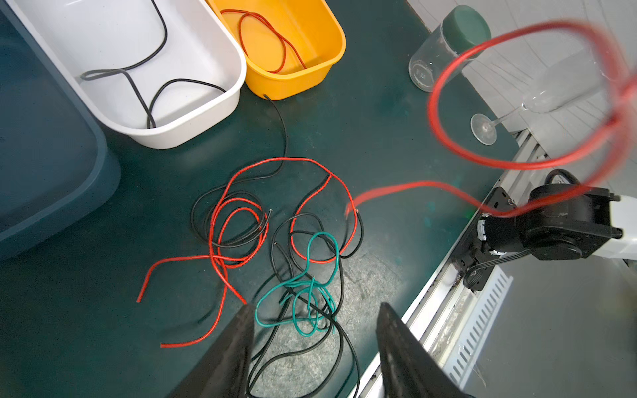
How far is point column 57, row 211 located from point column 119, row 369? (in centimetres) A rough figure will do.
15 centimetres
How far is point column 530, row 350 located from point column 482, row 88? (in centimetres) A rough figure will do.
50 centimetres
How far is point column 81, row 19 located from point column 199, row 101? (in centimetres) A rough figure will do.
17 centimetres
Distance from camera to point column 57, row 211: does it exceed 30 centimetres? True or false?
false
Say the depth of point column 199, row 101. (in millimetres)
304 millimetres
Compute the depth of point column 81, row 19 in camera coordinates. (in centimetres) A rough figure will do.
28 centimetres
